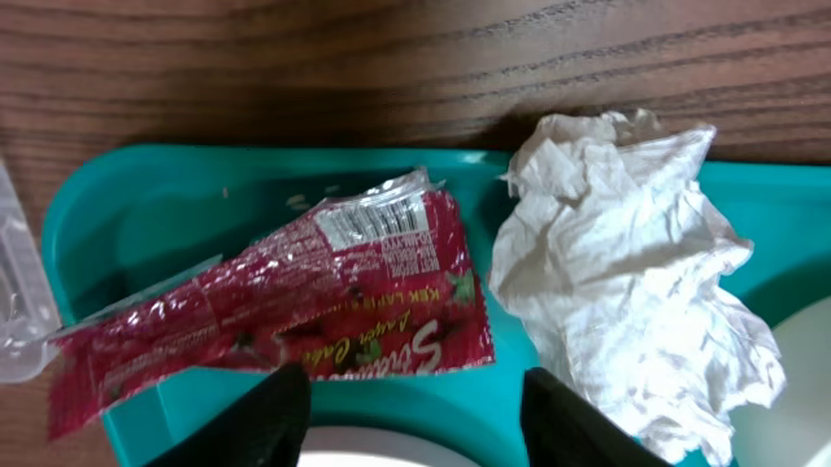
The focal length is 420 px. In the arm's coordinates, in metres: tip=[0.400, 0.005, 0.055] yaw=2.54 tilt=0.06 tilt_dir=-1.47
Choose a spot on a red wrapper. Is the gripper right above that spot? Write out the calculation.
Red wrapper: pixel (347, 297)
Going straight down, the gripper lands at: (421, 285)
Error right in the picture ~ -0.025 m
Error up in the picture ~ -0.005 m
Picture right, in the arm's axes = (cos(yaw), sin(yaw)) = (cos(2.54), sin(2.54)) = (-0.824, 0.566)
Picture up, in the arm's axes = (-sin(yaw), cos(yaw)) = (-0.566, -0.824)
Move = error right * picture right + error up * picture up = -0.025 * (-0.824, 0.566) + (-0.005) * (-0.566, -0.824) = (0.023, -0.010) m
New position = tip + move = (0.400, 0.005) + (0.023, -0.010) = (0.423, -0.005) m
Distance to move = sqrt(0.023**2 + (-0.010)**2) = 0.025 m
Lined up (within 0.02 m)? 0.025 >= 0.02, so no
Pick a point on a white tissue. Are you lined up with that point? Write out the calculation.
White tissue: pixel (618, 245)
Going straight down, the gripper lands at: (421, 285)
Error right in the picture ~ 0.047 m
Error up in the picture ~ 0.026 m
Picture right, in the arm's axes = (cos(yaw), sin(yaw)) = (cos(2.54), sin(2.54)) = (-0.824, 0.566)
Picture up, in the arm's axes = (-sin(yaw), cos(yaw)) = (-0.566, -0.824)
Move = error right * picture right + error up * picture up = 0.047 * (-0.824, 0.566) + 0.026 * (-0.566, -0.824) = (-0.053, 0.005) m
New position = tip + move = (0.400, 0.005) + (-0.053, 0.005) = (0.347, 0.010) m
Distance to move = sqrt((-0.053)**2 + 0.005**2) = 0.053 m
Lined up (within 0.02 m)? 0.053 >= 0.02, so no
